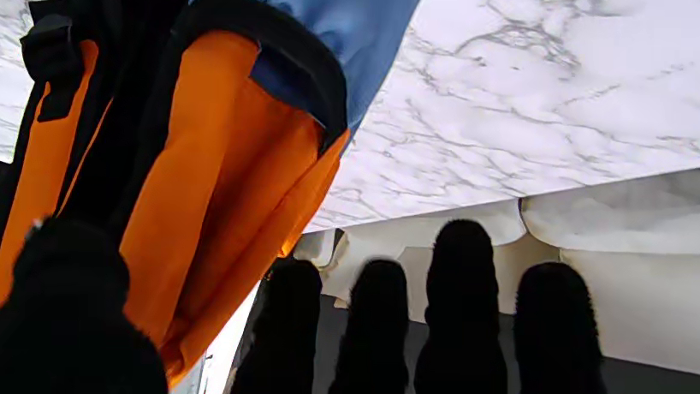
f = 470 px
Tell me how far into the scene pixel (680, 220) sits, measured from the camera. No need to be exact.
Answer:
Approximately 22 in.
Give me the depth of pixel (421, 66). No need to be exact.
Answer:
Depth: 13 in.
Depth comparison between pixel (636, 319) and pixel (542, 204): which is farther?
Answer:
The more distant is pixel (542, 204).
how far away is pixel (499, 58) from the camera in this shot
No need to be exact.
Answer:
Its depth is about 13 in.
What depth would a depth sensor at the camera report for pixel (477, 60)? No need to be exact.
Answer:
Somewhere near 13 in.
